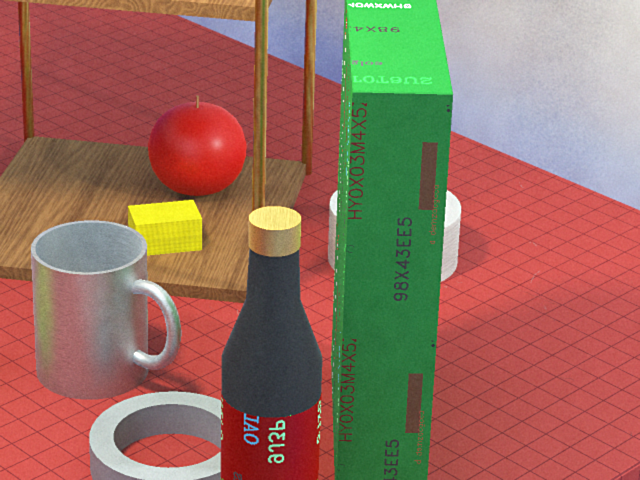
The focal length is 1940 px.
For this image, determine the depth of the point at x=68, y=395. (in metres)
1.36 m
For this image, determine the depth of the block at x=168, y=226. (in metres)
1.52 m
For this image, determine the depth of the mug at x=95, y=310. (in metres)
1.33 m
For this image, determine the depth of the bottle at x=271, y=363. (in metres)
1.12 m
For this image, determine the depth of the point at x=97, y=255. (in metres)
1.39 m
